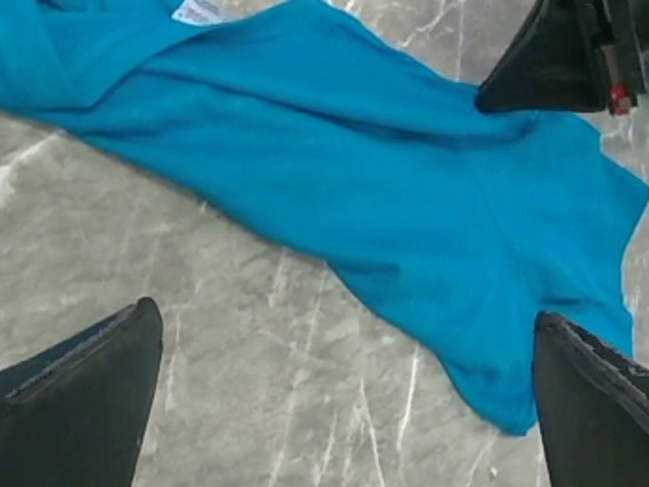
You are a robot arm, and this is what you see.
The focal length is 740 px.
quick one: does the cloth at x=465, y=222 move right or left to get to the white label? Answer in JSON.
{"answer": "left"}

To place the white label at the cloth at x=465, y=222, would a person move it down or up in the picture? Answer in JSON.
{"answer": "down"}

